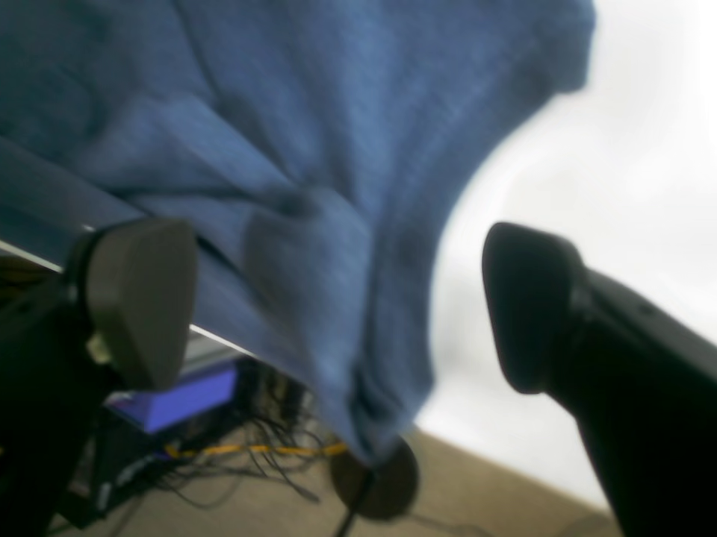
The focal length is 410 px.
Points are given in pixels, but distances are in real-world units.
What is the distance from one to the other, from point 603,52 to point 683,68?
0.100ft

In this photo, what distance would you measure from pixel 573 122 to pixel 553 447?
144mm

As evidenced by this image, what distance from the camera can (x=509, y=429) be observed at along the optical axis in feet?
0.62

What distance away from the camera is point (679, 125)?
17.3 centimetres

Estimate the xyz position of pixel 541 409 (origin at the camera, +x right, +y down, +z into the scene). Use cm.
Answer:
(8.1, 6.3, 18.7)

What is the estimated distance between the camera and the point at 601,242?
18.1cm

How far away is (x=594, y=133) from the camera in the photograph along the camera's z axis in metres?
0.18

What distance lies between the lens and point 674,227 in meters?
0.17

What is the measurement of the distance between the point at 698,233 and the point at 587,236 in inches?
1.56

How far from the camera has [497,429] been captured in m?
0.19

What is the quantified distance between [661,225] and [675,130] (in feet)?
0.13

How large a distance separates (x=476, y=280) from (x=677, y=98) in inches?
4.27

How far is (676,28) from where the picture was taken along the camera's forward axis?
0.567 feet

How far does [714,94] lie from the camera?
170 millimetres

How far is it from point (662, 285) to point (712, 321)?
2.2 cm

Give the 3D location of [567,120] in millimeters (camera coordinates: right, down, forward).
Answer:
(92, -66, 186)

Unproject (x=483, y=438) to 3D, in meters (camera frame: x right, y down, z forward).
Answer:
(0.058, 0.079, 0.194)

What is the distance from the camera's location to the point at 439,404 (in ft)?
0.65
